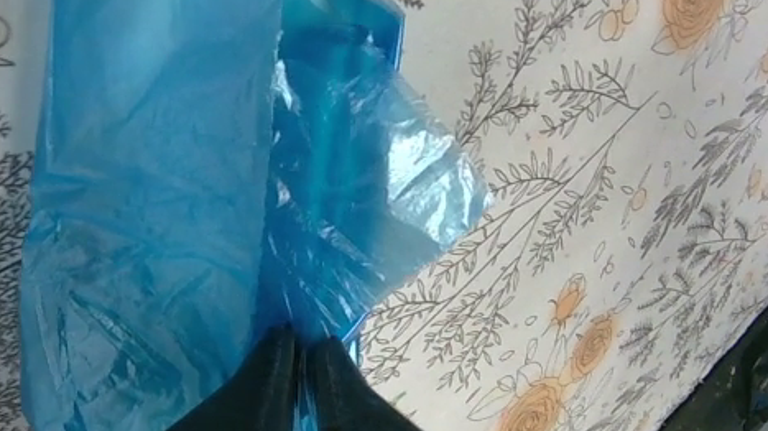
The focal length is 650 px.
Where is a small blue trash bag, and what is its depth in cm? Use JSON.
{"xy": [204, 216], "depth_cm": 13.2}
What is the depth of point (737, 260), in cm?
32.5
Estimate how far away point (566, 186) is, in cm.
21.5
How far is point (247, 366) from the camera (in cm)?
11.5
